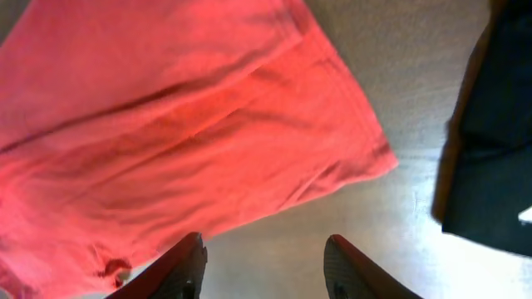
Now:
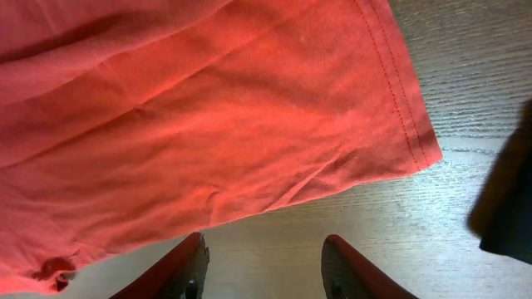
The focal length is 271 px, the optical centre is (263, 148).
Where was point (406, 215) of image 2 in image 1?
[385, 210]
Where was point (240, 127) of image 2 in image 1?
[260, 147]
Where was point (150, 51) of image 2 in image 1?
[202, 100]
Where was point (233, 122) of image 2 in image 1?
[255, 144]
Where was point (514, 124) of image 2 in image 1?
[443, 138]
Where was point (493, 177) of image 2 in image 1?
[440, 176]
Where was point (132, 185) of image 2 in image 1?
[183, 194]
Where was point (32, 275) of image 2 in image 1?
[98, 274]
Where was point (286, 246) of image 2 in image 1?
[297, 240]
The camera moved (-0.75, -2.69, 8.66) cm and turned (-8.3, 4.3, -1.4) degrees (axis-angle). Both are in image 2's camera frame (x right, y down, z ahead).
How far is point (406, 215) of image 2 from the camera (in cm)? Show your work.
In image 1: (385, 210)
Lens distortion: small
Corrected for the turn = (385, 210) rotated by (8.3, -4.3, 1.4) degrees = (358, 171)
Shift in x = 358 − 406 = -48 px
Pixels from centre = 358 − 263 = 95 px
Depth = (focal length × move right − pixels from centre × move ahead) / shift = (271 × (-0.75) − 95 × 8.66) / (-48) = (-203.25 − 822.7) / (-48) = -1025.95 / (-48) = 21.4 cm
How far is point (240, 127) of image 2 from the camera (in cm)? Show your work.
In image 1: (260, 147)
Lens distortion: small
Corrected for the turn = (260, 147) rotated by (8.3, -4.3, 1.4) degrees = (240, 107)
Shift in y = 107 − 127 = -20 px
Pixels from centre = 107 − 148 = -41 px
Depth = (focal length × move down − pixels from centre × move ahead) / shift = (271 × (-2.69) − (-41) × 8.66) / (-20) = (-728.99 − (-355.06)) / (-20) = -373.93 / (-20) = 18.7 cm
